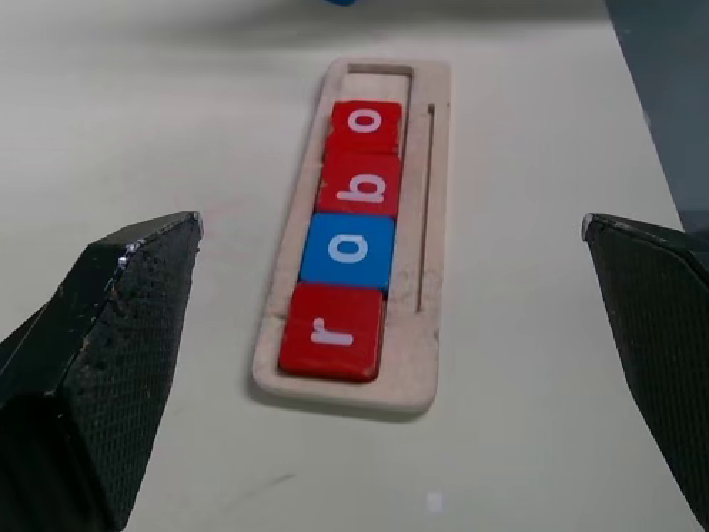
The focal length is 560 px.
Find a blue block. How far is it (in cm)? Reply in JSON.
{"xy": [350, 246], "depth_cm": 20.3}
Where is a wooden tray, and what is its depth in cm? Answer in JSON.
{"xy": [404, 388], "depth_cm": 17.5}
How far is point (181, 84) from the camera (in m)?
0.278
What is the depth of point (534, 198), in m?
0.225
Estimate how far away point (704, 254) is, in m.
0.073
